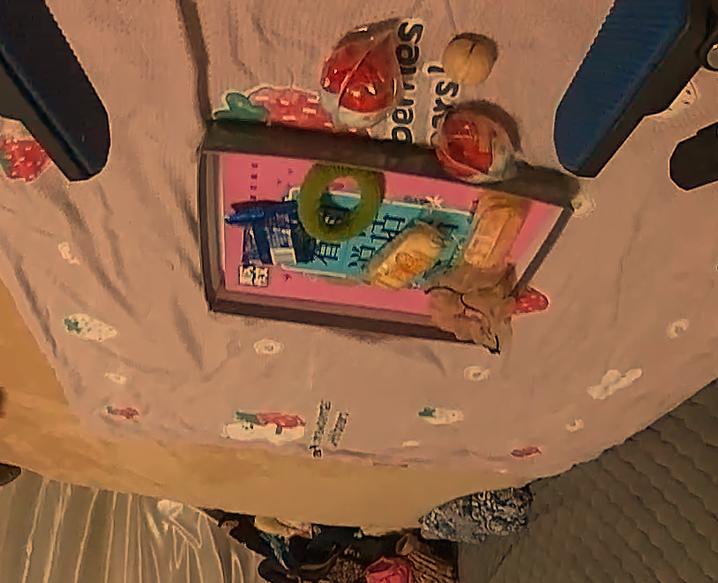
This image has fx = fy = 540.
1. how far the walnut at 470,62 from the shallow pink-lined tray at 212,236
approx. 289 millimeters
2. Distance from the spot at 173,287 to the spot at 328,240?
approx. 209 millimeters
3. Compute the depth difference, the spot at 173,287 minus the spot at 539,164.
approx. 148 millimeters
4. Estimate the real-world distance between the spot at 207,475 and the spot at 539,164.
approx. 1133 millimeters
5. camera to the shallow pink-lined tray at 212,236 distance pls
approx. 497 millimeters
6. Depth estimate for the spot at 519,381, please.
approx. 723 millimeters
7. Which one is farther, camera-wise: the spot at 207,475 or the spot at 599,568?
the spot at 207,475
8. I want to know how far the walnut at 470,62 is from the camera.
approx. 323 millimeters
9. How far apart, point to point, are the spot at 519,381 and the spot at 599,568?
approx. 644 millimeters
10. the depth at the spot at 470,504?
approx. 1323 millimeters
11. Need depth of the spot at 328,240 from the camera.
approx. 470 millimeters
